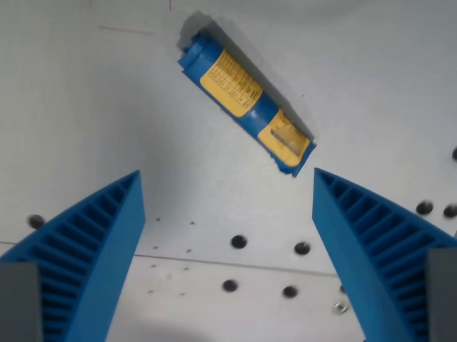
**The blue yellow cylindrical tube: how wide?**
3.6 cm.

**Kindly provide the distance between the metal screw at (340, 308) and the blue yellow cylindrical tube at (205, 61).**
32.4 cm.

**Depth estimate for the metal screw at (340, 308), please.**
50.1 cm.

